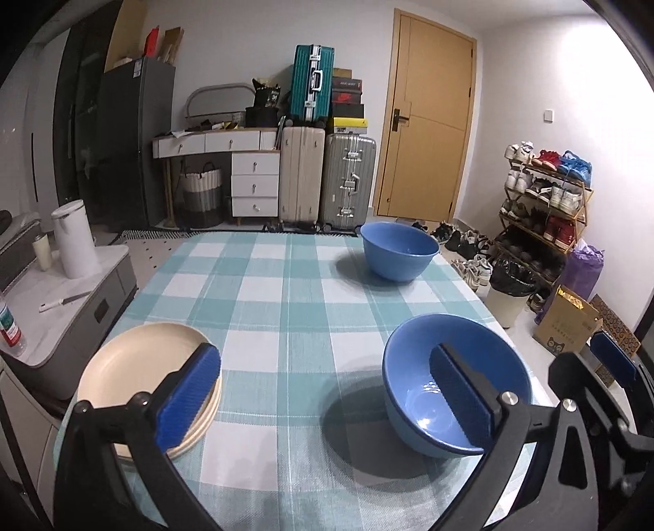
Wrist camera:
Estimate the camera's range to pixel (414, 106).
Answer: 1.83m
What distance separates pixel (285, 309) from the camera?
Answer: 0.40m
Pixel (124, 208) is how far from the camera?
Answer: 1.53m
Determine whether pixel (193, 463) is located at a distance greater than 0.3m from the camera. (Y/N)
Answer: N
